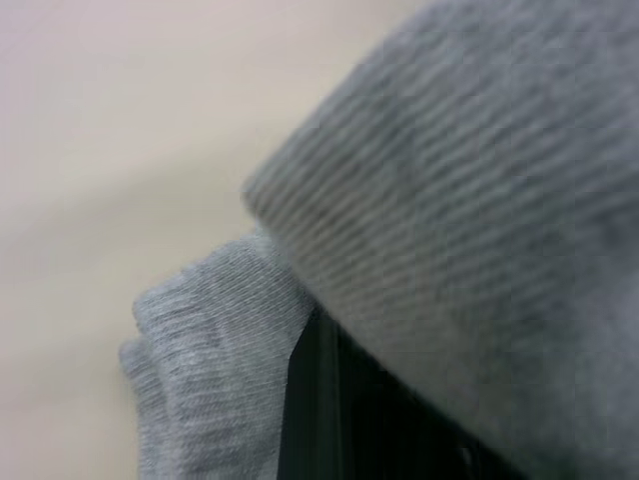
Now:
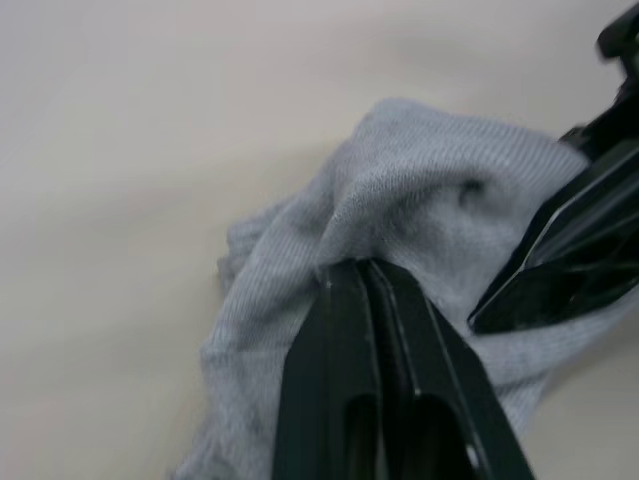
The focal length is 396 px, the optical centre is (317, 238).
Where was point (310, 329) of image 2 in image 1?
on the gripper
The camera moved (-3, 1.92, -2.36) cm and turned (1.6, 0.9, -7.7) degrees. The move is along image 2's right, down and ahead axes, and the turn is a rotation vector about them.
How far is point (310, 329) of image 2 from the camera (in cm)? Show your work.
Match in image 1: it moves with the camera, so can't triangulate
Estimated depth ≈ 6.8 cm
